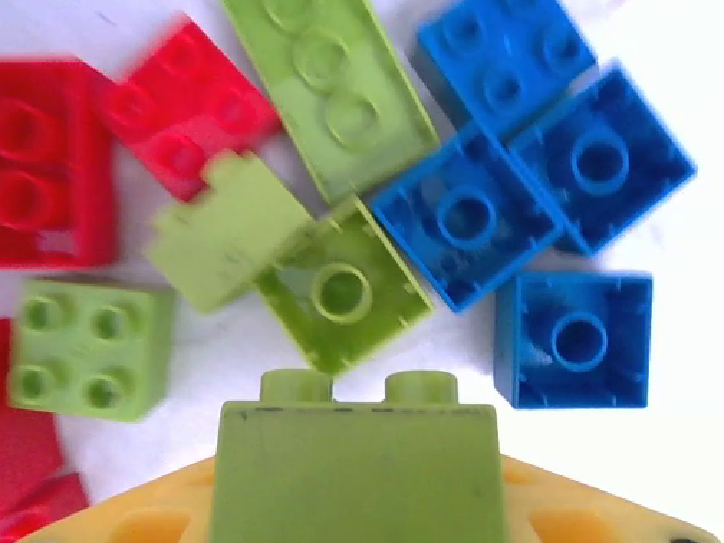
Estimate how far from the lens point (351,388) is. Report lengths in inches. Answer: Estimated at 6.0 inches.
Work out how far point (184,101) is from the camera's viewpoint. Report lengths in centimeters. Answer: It's roughly 12.8 centimeters from the lens.
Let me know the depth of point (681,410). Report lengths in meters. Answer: 0.154 meters.
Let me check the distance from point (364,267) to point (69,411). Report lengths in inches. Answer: Best guess: 3.0 inches.
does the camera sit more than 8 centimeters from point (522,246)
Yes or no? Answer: Yes.
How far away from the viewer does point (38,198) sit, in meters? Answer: 0.127 meters or so.
